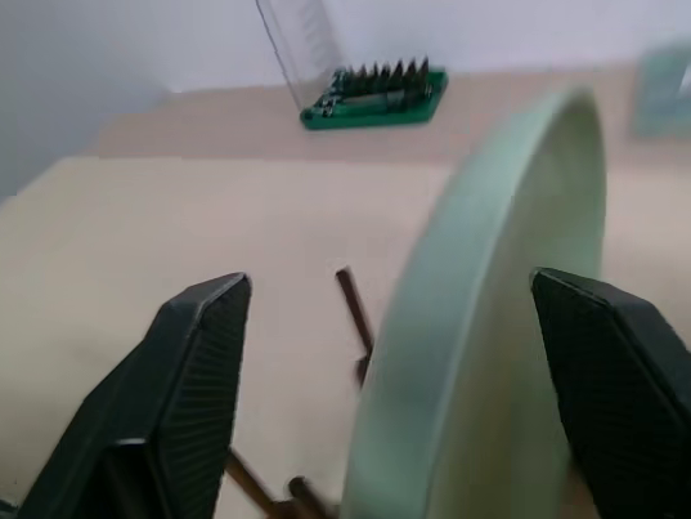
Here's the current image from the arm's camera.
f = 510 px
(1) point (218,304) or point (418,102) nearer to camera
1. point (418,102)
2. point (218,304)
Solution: 2. point (218,304)
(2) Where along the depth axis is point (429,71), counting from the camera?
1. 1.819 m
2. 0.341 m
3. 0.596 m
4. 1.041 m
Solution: 3. 0.596 m
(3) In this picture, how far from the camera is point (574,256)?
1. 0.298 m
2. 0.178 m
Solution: 2. 0.178 m
